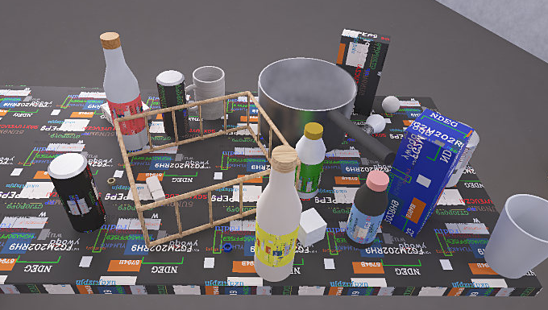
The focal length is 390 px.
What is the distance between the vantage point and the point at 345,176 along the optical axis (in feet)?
2.490

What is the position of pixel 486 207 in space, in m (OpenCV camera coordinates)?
(0.386, 0.095, 0.722)

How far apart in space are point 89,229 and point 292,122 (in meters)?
0.393

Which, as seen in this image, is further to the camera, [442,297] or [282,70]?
[442,297]

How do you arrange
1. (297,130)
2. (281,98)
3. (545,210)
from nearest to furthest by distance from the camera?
1. (545,210)
2. (297,130)
3. (281,98)

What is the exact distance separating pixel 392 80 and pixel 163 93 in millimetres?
2281

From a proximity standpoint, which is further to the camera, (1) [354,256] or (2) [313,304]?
(2) [313,304]

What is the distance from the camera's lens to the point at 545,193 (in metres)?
2.003

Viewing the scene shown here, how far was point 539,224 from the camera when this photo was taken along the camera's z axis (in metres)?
0.607

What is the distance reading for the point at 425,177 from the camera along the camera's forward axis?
58.3 centimetres

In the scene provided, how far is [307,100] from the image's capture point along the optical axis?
3.054ft

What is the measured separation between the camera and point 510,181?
80.84 inches

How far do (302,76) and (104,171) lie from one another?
466 mm

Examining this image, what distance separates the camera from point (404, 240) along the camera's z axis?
2.157 feet

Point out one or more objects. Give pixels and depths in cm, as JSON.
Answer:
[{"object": "block", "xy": [311, 228], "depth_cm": 61.7}, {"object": "plug", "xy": [155, 188], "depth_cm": 68.2}, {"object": "bottle", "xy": [122, 93], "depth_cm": 68.9}, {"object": "can", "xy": [77, 192], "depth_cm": 56.4}]

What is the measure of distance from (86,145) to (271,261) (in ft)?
1.542

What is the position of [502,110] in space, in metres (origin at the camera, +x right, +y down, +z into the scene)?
(1.467, -0.286, 2.533)

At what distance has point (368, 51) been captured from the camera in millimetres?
807
